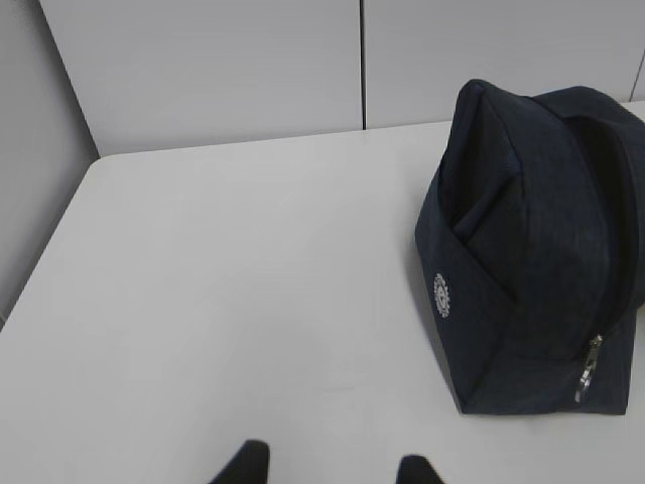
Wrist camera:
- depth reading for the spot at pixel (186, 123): 68 cm.
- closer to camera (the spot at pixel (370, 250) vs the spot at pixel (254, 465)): The spot at pixel (254, 465).
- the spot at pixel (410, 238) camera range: 49 cm.
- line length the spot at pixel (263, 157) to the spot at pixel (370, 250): 21 cm.
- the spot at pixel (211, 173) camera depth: 60 cm.
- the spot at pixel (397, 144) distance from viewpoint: 61 cm.
